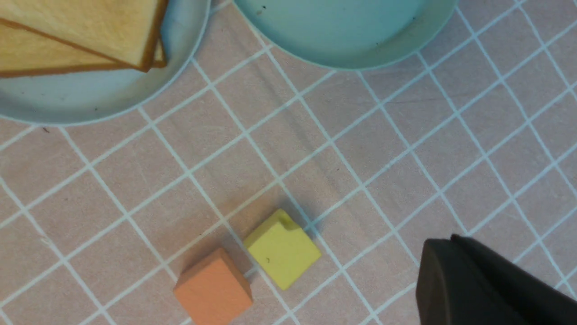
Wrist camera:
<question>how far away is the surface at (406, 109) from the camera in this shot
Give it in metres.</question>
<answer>0.336 metres</answer>
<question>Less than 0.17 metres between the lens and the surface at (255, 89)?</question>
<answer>no</answer>
